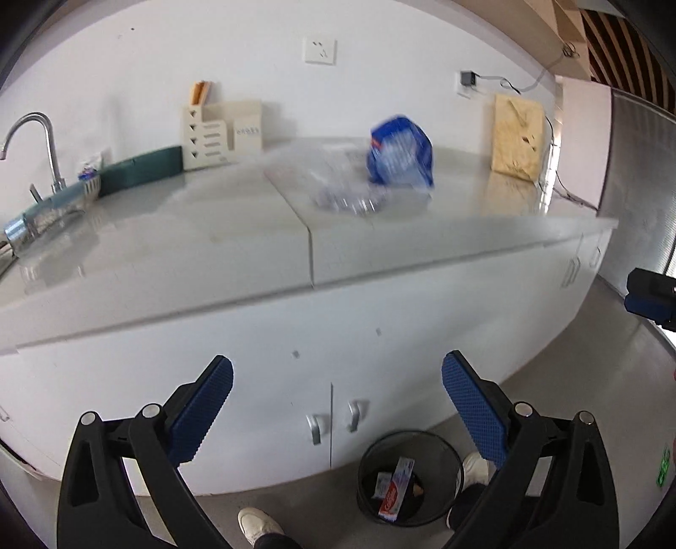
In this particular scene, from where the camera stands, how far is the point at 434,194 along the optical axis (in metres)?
0.302

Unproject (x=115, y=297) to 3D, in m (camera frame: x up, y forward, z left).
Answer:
(-0.014, 0.143, 0.168)

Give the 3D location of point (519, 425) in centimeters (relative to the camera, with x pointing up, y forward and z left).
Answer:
(-4.5, 5.7, -5.7)

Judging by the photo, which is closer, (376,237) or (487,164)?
(376,237)

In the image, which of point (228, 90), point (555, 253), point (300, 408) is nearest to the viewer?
point (300, 408)

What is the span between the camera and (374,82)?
63.8 centimetres

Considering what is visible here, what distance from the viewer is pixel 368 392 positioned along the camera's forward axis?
0.380 metres

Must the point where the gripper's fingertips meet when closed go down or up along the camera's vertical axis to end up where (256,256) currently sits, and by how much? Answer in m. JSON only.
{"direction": "up", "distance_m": 0.051}

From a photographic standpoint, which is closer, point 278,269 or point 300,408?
point 278,269

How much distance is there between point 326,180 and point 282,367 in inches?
9.53

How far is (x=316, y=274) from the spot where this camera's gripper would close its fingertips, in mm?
84

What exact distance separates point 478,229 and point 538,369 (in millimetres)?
1196

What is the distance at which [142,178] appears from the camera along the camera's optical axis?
0.460 metres

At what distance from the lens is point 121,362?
0.176 m

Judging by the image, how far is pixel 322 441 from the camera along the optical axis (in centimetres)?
43.9

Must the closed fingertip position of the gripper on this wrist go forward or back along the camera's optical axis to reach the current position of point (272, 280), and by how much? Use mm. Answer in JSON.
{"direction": "forward", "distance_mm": 61}

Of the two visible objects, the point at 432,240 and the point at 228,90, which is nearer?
the point at 432,240

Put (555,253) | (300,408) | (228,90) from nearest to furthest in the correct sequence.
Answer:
1. (300,408)
2. (555,253)
3. (228,90)

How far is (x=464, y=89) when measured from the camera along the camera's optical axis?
73.0 centimetres

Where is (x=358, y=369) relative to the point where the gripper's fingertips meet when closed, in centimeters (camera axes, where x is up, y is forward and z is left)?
(-7.9, 18.9, -2.6)

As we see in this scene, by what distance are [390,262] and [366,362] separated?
15.0 cm

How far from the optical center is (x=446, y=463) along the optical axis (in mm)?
644

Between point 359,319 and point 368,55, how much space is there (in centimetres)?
79.9

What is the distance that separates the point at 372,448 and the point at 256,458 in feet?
0.898

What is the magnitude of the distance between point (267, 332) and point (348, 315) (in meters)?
0.078

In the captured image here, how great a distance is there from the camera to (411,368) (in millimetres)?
383

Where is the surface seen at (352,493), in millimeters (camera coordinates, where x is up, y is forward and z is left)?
(-632, 581, -44)
